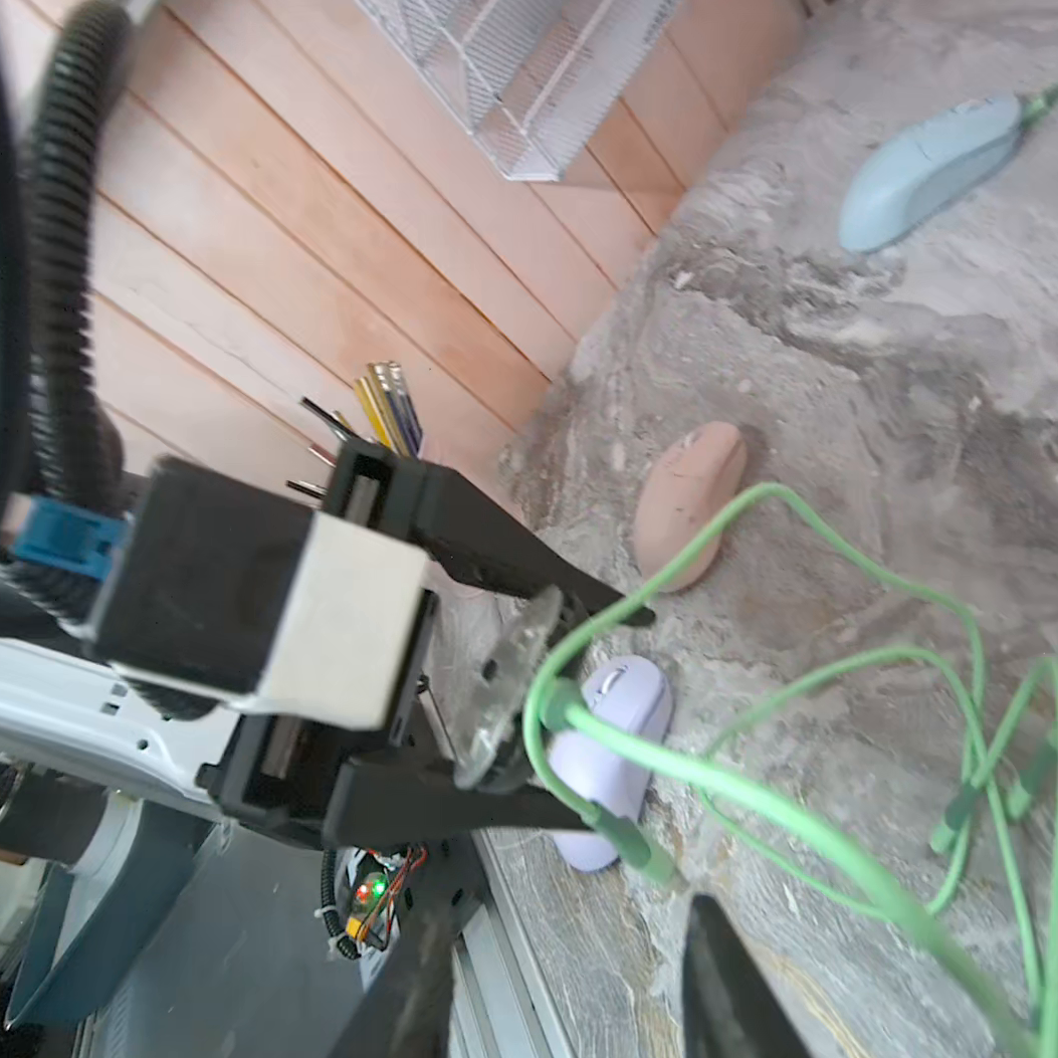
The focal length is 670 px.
Give me a length estimate for the wireless mouse at (693, 478). Measure in cm.
9.2
What's the camera depth reading for the wireless mouse at (693, 478)? Measure in cm.
40.8
